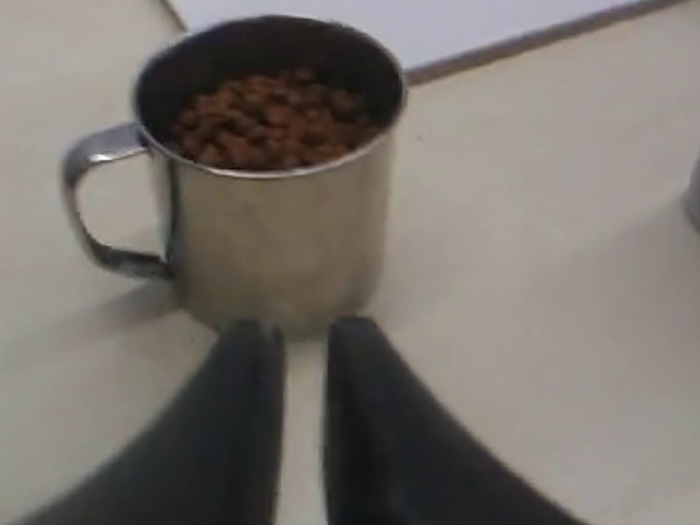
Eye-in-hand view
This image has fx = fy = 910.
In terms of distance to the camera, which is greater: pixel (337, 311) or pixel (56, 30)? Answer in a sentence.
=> I'd go with pixel (56, 30).
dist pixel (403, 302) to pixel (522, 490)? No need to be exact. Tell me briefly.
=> Looks like 23 centimetres.
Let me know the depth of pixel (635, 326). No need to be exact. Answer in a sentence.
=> That's 31 centimetres.
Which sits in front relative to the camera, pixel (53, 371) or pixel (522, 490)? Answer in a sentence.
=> The closer one is pixel (522, 490).
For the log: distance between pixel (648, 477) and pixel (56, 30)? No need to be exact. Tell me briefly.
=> About 31 centimetres.
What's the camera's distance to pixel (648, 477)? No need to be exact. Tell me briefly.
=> 27 centimetres or so.
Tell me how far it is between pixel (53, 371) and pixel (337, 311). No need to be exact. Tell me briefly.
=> Looks like 9 centimetres.
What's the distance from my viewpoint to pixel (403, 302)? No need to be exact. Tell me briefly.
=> Depth: 31 centimetres.
